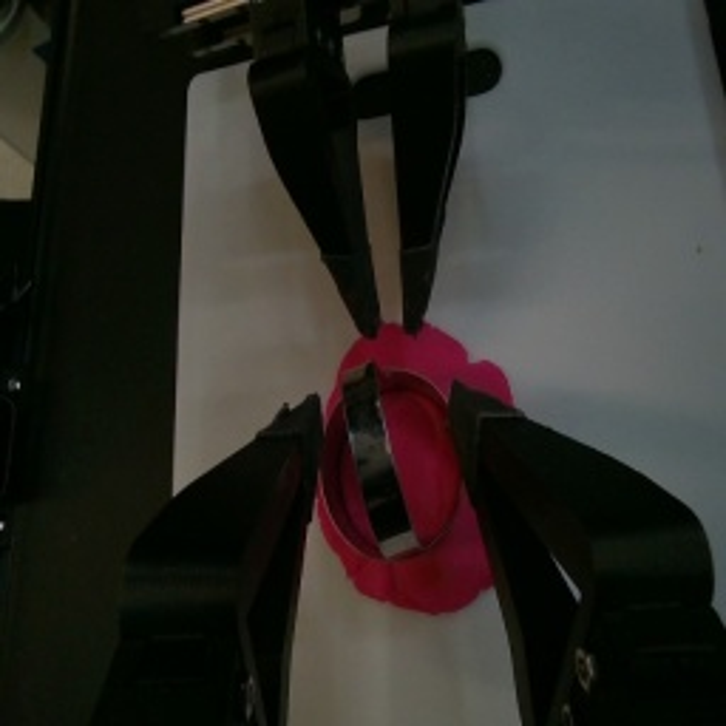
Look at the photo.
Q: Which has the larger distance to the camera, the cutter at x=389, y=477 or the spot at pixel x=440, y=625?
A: spot at pixel x=440, y=625
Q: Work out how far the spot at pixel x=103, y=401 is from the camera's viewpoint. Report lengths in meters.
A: 0.241
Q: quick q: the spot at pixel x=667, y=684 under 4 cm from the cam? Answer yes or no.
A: no
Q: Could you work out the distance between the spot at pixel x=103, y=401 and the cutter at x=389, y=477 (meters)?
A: 0.183
